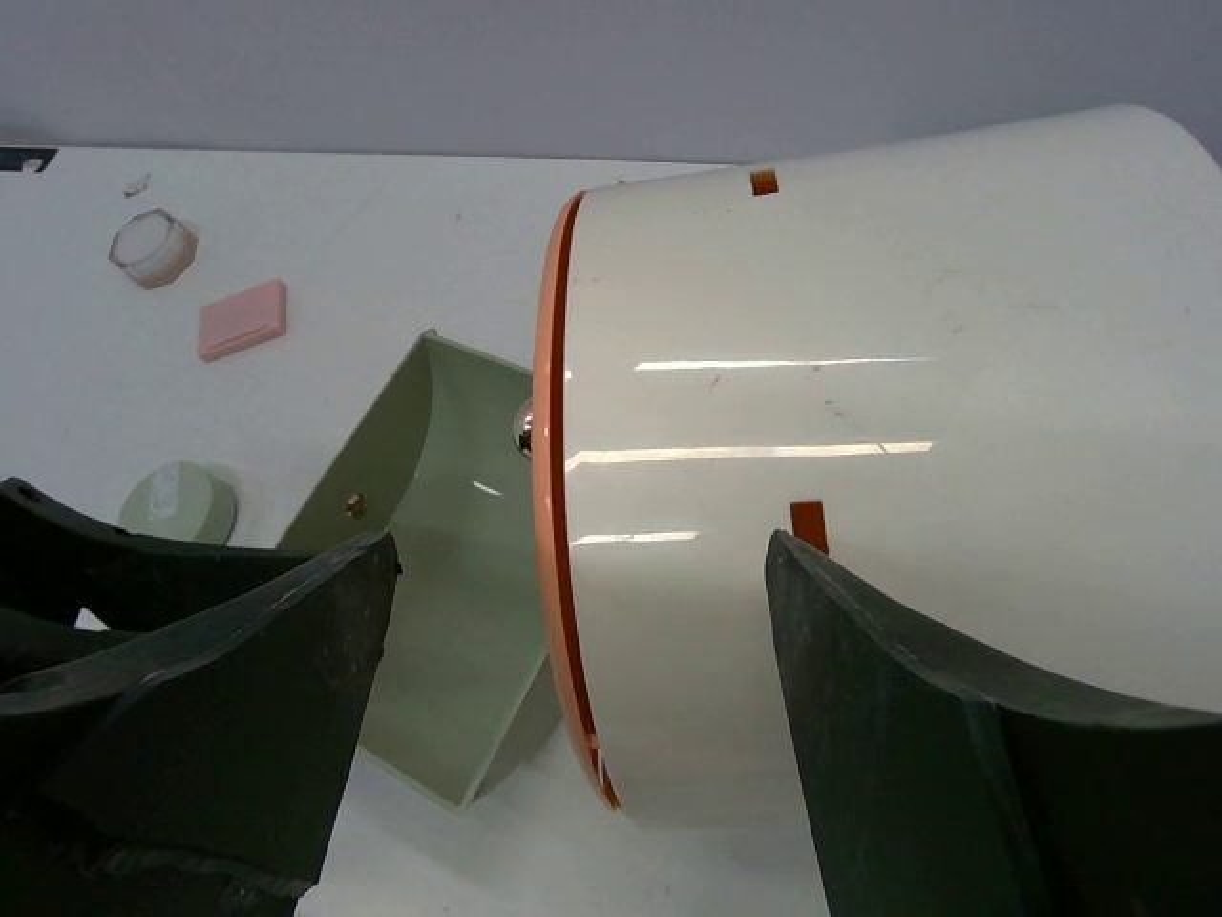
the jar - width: 6.7 cm
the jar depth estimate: 63.7 cm
